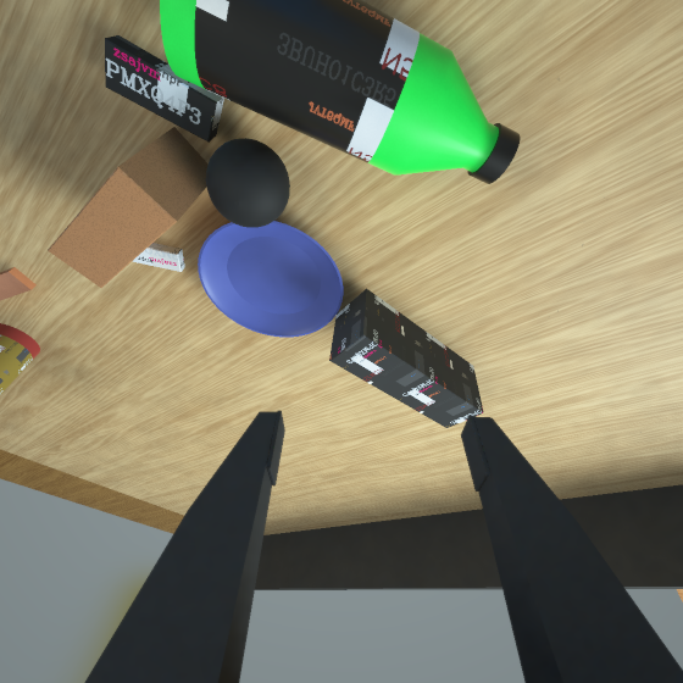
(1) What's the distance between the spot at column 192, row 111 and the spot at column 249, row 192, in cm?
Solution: Approximately 6.6 cm
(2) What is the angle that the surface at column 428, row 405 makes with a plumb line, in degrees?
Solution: Approximately 90°
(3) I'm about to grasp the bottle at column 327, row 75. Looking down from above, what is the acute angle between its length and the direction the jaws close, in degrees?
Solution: Approximately 21°
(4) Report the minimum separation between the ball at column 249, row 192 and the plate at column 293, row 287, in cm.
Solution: Approximately 0.5 cm
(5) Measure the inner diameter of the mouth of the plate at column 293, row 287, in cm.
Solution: Approximately 13.2 cm
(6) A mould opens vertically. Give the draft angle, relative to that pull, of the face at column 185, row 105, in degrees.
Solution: Approximately 90°
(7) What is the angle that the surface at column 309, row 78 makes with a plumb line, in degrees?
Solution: Approximately 89°
